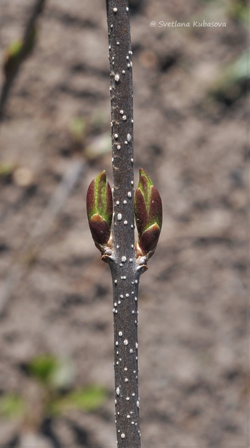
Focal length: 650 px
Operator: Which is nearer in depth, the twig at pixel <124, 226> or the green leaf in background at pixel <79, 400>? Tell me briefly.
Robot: It's the twig.
